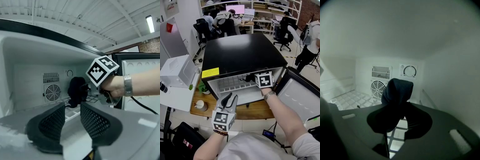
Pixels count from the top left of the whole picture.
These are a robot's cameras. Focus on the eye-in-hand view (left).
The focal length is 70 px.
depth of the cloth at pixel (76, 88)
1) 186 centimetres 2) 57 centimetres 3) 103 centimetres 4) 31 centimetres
4
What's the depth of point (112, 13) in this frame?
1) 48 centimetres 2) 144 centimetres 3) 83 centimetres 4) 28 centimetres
2
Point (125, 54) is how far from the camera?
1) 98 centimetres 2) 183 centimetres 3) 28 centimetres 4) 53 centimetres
3
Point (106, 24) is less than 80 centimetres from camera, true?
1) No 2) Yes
1
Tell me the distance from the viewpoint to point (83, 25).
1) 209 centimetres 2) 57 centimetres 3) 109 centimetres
1
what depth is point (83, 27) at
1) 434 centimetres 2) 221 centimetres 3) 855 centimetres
2
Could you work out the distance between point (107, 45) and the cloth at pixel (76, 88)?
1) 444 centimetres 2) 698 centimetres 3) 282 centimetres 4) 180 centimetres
1
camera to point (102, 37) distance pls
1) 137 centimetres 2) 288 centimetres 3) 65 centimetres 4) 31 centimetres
2
